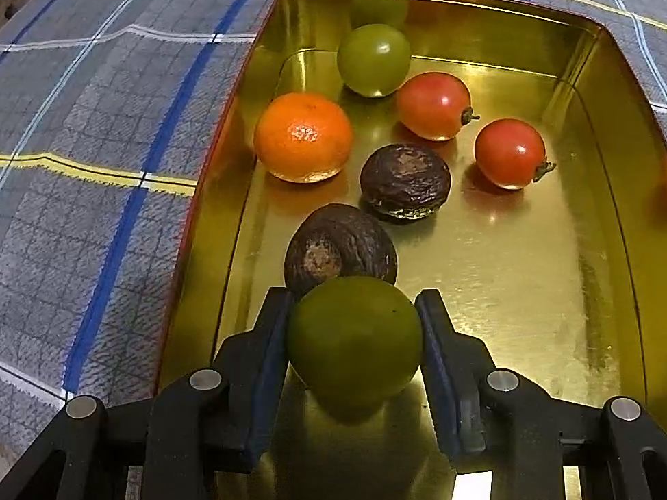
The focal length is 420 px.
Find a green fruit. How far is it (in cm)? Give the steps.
Location: (374, 53)
Edge pixels: (337, 60), (409, 60)
Span in pixels = 409 - 337 = 72 px
Physical span: about 3.5 cm
Distance from the camera = focal length * physical span / span in pixels = 420 * 3.5 / 72 = 20.4 cm
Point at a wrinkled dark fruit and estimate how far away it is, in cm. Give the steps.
Location: (340, 241)
Edge pixels: (286, 255), (389, 239)
Span in pixels = sqrt((389 - 286)^2 + (255 - 239)^2) = 104 px
Physical span: about 3.6 cm
Distance from the camera = focal length * physical span / span in pixels = 420 * 3.6 / 104 = 14.5 cm
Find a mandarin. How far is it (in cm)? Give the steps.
Location: (302, 136)
Edge pixels: (254, 137), (352, 137)
Span in pixels = 352 - 254 = 98 px
Physical span: about 3.9 cm
Distance from the camera = focal length * physical span / span in pixels = 420 * 3.9 / 98 = 16.7 cm
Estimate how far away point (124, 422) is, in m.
0.066
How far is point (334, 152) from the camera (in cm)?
16.7
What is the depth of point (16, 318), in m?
0.139
